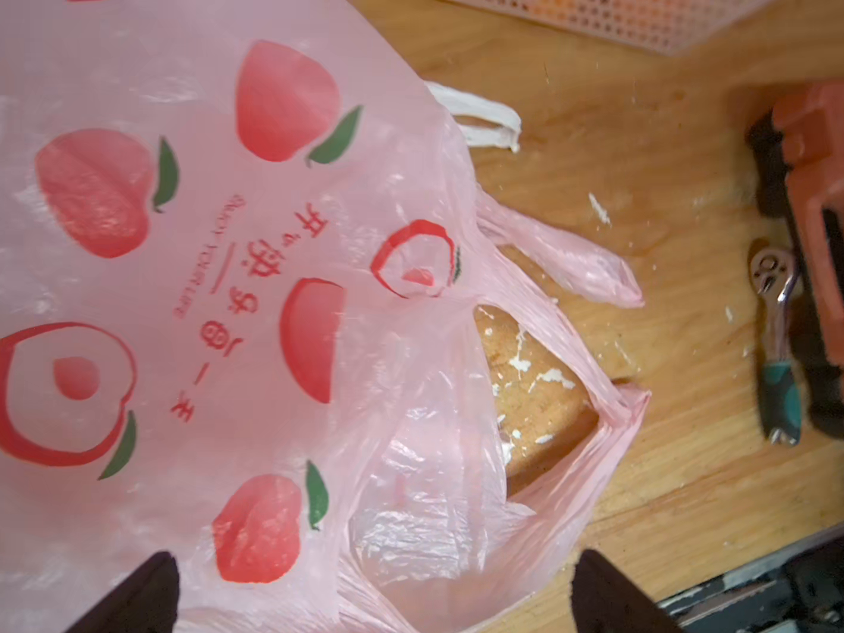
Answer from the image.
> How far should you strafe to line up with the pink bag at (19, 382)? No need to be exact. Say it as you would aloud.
left by sixteen centimetres
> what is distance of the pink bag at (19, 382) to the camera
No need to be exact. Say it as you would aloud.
eighteen centimetres
